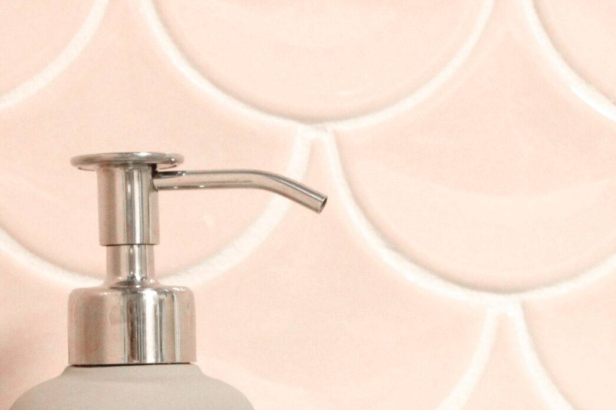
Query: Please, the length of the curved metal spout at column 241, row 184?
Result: Roughly 4.5 cm
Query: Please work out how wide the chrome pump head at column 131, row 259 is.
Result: Roughly 5.4 cm
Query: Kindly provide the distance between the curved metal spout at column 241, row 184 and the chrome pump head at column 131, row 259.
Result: Roughly 3.5 cm
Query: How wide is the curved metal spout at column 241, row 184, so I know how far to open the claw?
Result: Roughly 0.5 cm
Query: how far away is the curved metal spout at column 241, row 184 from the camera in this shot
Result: Roughly 51.3 cm
